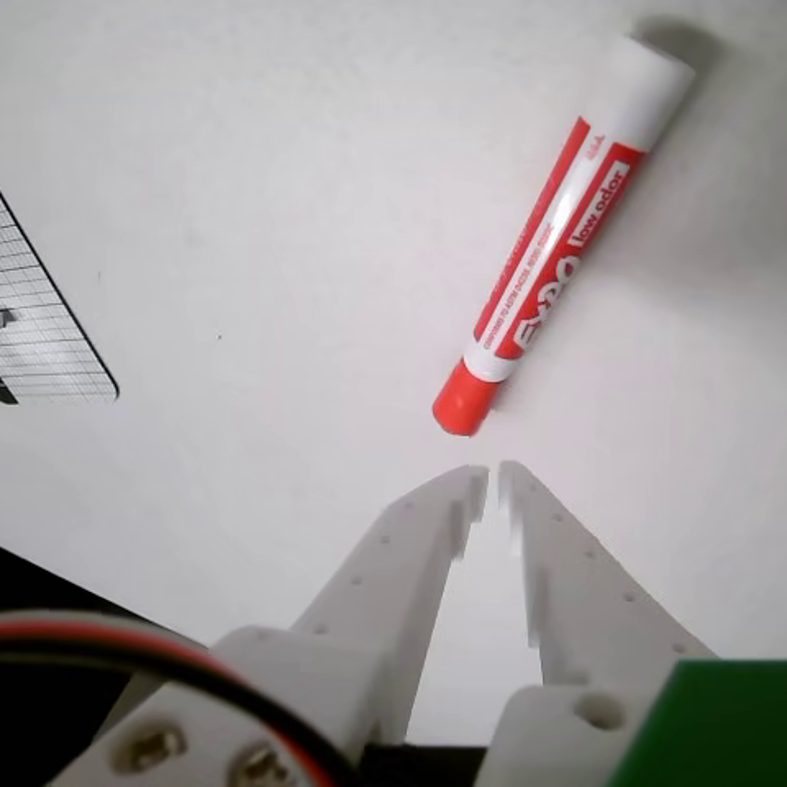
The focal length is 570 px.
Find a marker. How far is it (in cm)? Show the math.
Position in the image: (554, 246)
Edge pixels: (466, 434), (660, 49)
Size in the image = √((660 − 466)² + (434 − 49)²) = 431 px
Physical size ≈ 10.0 cm
Distance = focal length × physical size ÷ size in the image = 570 × 10.0 ÷ 431 = 13.2 cm
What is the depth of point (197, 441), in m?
0.22
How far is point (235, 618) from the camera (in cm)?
29.9
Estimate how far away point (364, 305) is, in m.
0.16
